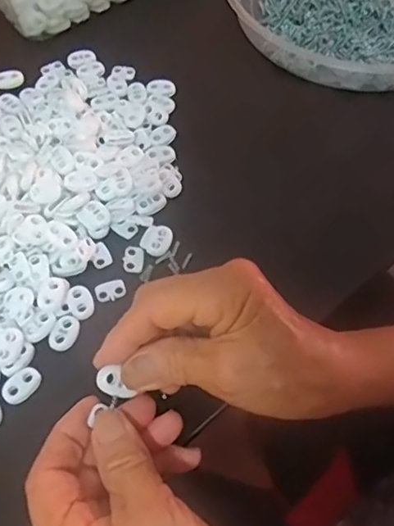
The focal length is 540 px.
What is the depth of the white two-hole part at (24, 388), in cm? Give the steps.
Edge pixels: (5, 401), (37, 370)
True size ≈ 2.5 cm
Size in the image = sqrt((37 - 5)^2 + (401 - 370)^2) = 45 px
Distance from the camera = focal length * true size / size in the image = 540 * 2.5 / 45 = 30.0 cm
